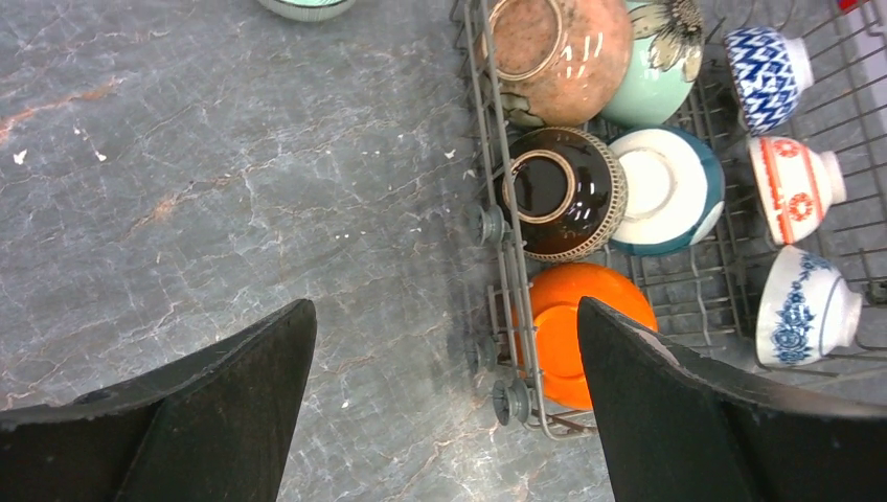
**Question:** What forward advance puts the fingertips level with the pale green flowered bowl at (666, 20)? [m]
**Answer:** 0.273

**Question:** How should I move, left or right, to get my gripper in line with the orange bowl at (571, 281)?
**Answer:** right

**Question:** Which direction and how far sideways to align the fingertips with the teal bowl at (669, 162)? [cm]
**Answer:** 16.9 right

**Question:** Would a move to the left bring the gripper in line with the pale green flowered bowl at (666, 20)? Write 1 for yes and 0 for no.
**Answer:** 0

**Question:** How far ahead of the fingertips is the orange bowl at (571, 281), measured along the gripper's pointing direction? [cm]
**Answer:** 11.4

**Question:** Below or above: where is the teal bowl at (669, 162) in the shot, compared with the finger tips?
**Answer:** above

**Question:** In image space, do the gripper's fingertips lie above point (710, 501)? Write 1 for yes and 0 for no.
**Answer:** 1

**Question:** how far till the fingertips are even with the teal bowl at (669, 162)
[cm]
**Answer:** 18.7

